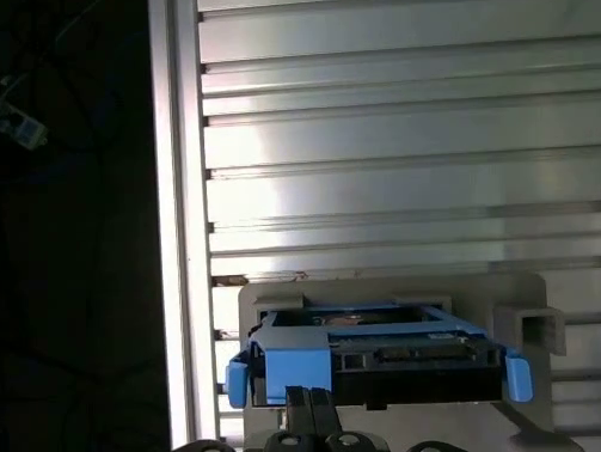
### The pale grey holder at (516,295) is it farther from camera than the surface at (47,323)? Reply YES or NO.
NO

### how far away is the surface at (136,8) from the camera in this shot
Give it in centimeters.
about 119.9 cm

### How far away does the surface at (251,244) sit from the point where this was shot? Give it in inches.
about 13.7 in

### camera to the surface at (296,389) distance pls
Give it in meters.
about 0.159 m

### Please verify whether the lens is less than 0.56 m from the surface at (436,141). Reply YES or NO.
YES

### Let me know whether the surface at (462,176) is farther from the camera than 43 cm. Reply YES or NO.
NO

